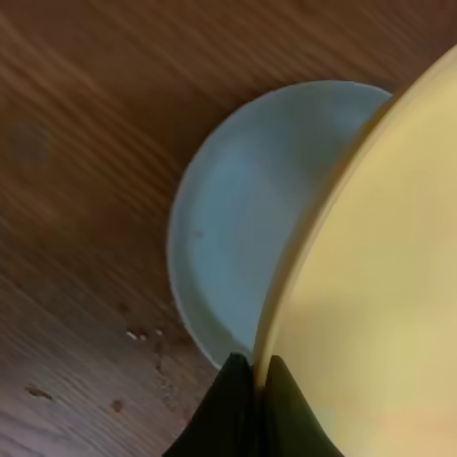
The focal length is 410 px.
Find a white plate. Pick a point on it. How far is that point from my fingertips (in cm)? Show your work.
Where the fingertips would meet: pixel (251, 375), depth ≈ 9.5 cm
White plate: pixel (226, 217), depth ≈ 22.8 cm
Forward = object depth − fingertip depth = 22.8 − 9.5 = 13.3 cm
Right of the fingertips ≈ -1.5 cm
Down from the fingertips ≈ -4.0 cm
Distance = √(forward² + right² + down²) = √(13.3² + (-1.5)² + (-4.0)²) = 14.0 cm
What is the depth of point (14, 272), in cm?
22.4
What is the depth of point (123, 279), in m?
0.234
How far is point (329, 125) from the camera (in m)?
0.236
